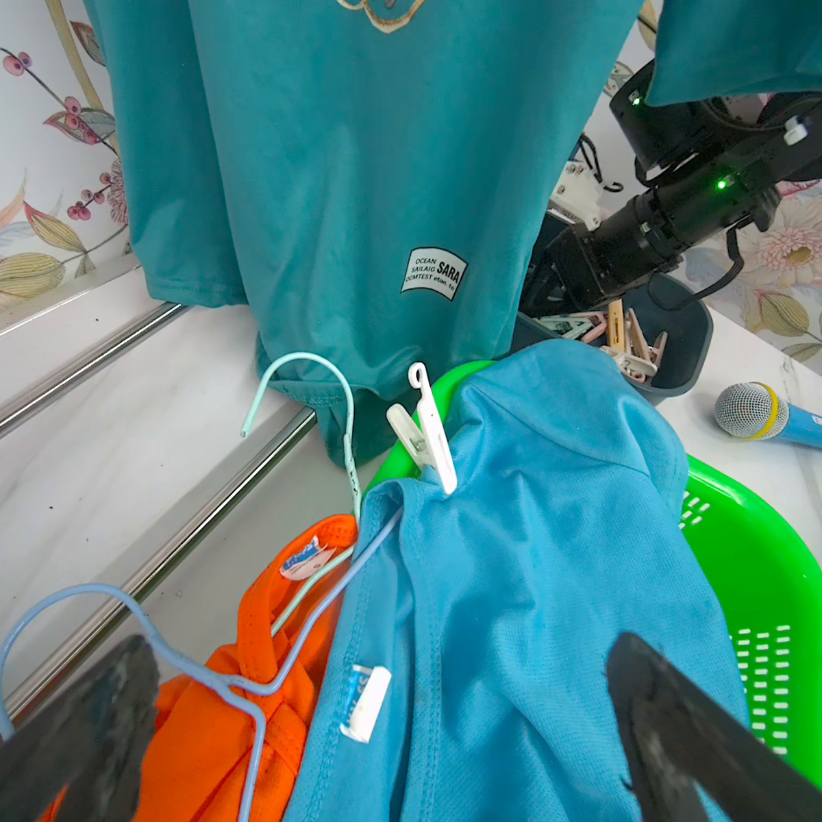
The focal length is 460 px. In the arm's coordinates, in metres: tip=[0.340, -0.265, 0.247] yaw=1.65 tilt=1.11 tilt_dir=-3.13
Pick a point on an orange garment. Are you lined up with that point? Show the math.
Orange garment: at (195, 760)
Where the gripper would land if it went straight down: (343, 712)
Gap right in the picture: about -0.054 m
Gap up in the picture: about -0.015 m
Picture right, in the arm's axes = (cos(yaw), sin(yaw)) = (cos(1.65), sin(1.65)) = (-0.079, 0.997)
Picture up, in the arm's axes = (-sin(yaw), cos(yaw)) = (-0.997, -0.079)
Move = gap right * picture right + gap up * picture up = -0.054 * (-0.079, 0.997) + (-0.015) * (-0.997, -0.079) = (0.019, -0.053) m
Goal = tip + move = (0.340, -0.265) + (0.019, -0.053) = (0.359, -0.318) m
Distance to move = sqrt(0.019^2 + (-0.053)^2) = 0.056 m
Lined up (within 0.02 m)? 0.056 >= 0.02, so no
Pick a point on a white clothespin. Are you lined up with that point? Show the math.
White clothespin: at (423, 440)
Where the gripper would land if it went straight down: (343, 712)
Gap right in the picture: about 0.043 m
Gap up in the picture: about 0.132 m
Picture right, in the arm's axes = (cos(yaw), sin(yaw)) = (cos(1.65), sin(1.65)) = (-0.079, 0.997)
Picture up, in the arm's axes = (-sin(yaw), cos(yaw)) = (-0.997, -0.079)
Move = gap right * picture right + gap up * picture up = 0.043 * (-0.079, 0.997) + 0.132 * (-0.997, -0.079) = (-0.135, 0.032) m
Goal = tip + move = (0.340, -0.265) + (-0.135, 0.032) = (0.205, -0.233) m
Distance to move = sqrt((-0.135)^2 + 0.032^2) = 0.139 m
Lined up (within 0.02 m)? 0.139 >= 0.02, so no
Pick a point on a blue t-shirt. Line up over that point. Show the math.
Blue t-shirt: at (346, 141)
Where the gripper would land if it went straight down: (343, 712)
Gap right in the picture: about -0.017 m
Gap up in the picture: about 0.273 m
Picture right, in the arm's axes = (cos(yaw), sin(yaw)) = (cos(1.65), sin(1.65)) = (-0.079, 0.997)
Picture up, in the arm's axes = (-sin(yaw), cos(yaw)) = (-0.997, -0.079)
Move = gap right * picture right + gap up * picture up = -0.017 * (-0.079, 0.997) + 0.273 * (-0.997, -0.079) = (-0.271, -0.039) m
Goal = tip + move = (0.340, -0.265) + (-0.271, -0.039) = (0.069, -0.304) m
Distance to move = sqrt((-0.271)^2 + (-0.039)^2) = 0.274 m
Lined up before the move (within 0.02 m)? 0.274 >= 0.02, so no
